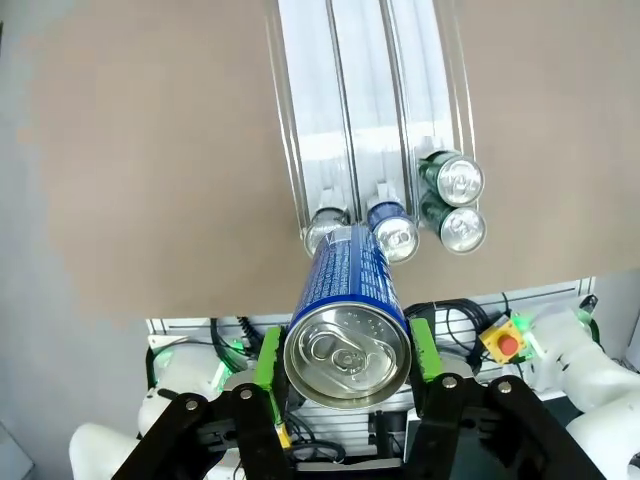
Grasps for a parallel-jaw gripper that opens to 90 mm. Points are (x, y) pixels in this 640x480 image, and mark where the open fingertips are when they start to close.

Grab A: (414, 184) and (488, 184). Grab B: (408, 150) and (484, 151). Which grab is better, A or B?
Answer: A

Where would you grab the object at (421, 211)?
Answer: [[416, 194], [488, 186]]

